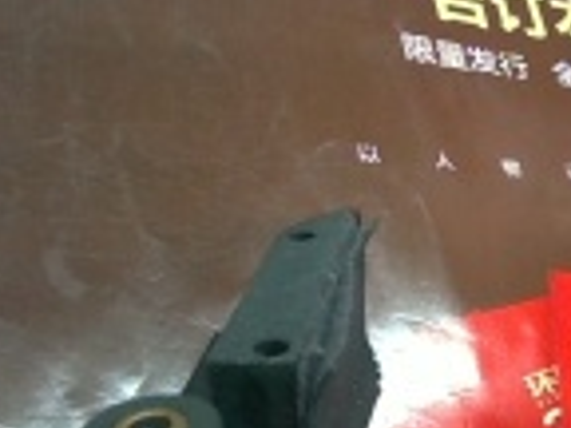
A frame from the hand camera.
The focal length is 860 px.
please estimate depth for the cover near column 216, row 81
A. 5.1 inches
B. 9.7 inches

A. 5.1 inches

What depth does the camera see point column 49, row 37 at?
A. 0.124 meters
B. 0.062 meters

A. 0.124 meters

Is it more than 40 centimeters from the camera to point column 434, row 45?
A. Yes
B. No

B. No

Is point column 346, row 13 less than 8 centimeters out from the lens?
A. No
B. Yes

A. No

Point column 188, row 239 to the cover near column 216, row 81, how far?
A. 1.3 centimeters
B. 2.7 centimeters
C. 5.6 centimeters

B. 2.7 centimeters

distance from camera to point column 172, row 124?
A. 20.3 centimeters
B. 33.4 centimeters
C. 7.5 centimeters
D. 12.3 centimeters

D. 12.3 centimeters

